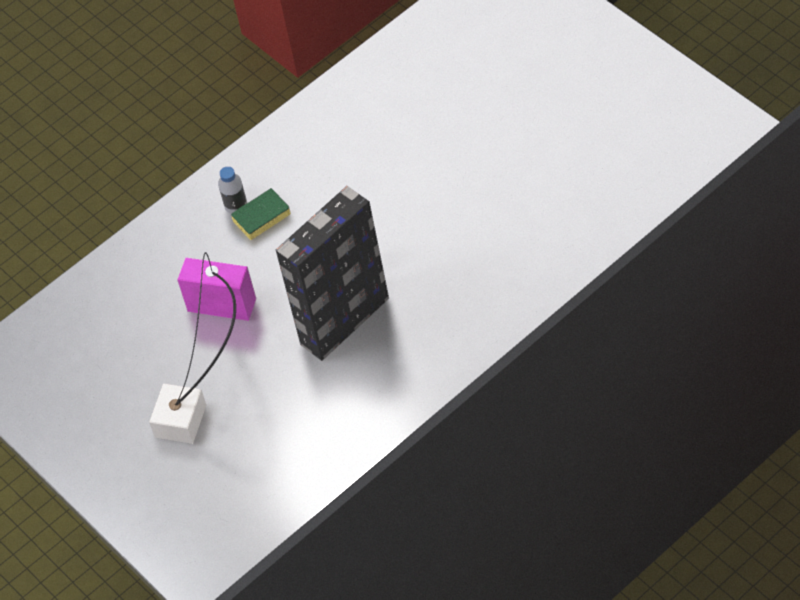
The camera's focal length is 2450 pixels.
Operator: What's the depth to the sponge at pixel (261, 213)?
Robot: 4.80m
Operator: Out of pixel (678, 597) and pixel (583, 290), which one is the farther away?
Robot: Pixel (678, 597)
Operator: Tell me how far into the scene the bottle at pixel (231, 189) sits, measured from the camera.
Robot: 4.77m
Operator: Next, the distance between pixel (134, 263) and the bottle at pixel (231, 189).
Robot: 0.24m
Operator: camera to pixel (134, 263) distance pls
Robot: 4.79m
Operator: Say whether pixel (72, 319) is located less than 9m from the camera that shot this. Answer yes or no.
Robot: Yes
